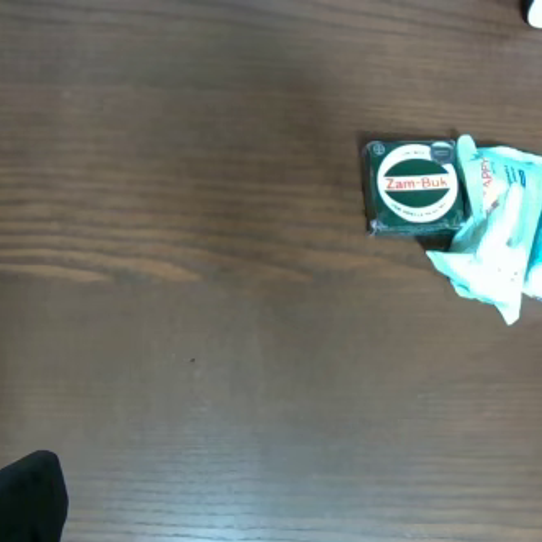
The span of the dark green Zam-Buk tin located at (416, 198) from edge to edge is 2.5 in.
